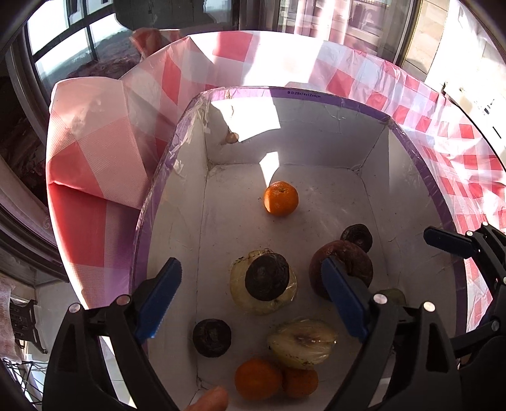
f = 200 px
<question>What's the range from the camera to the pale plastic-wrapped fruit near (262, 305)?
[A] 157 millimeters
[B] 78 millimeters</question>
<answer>[A] 157 millimeters</answer>
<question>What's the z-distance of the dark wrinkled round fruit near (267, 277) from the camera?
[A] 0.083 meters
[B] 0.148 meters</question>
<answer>[B] 0.148 meters</answer>
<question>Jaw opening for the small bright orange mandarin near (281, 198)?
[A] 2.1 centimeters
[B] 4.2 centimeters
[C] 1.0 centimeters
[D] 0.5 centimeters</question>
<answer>[B] 4.2 centimeters</answer>
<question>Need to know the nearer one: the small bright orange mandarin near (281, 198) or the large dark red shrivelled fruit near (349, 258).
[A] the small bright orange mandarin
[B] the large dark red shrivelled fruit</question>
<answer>[B] the large dark red shrivelled fruit</answer>
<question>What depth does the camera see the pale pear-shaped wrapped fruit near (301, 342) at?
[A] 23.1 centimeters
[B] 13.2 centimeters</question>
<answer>[B] 13.2 centimeters</answer>
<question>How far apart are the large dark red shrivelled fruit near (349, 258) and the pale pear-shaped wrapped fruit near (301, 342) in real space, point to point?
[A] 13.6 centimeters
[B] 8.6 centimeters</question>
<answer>[B] 8.6 centimeters</answer>
